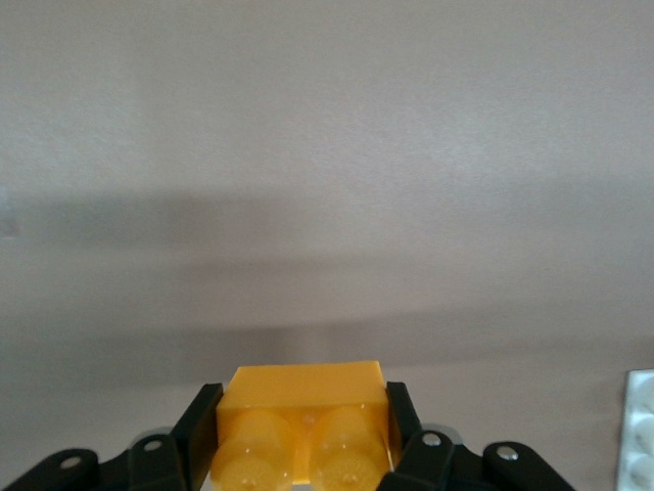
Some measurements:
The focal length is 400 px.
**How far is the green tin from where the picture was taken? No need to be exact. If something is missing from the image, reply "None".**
None

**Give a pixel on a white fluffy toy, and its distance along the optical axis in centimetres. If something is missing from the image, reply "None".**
None

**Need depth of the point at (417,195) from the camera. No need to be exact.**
About 24 cm.

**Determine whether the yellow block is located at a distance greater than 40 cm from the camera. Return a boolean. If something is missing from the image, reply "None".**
False

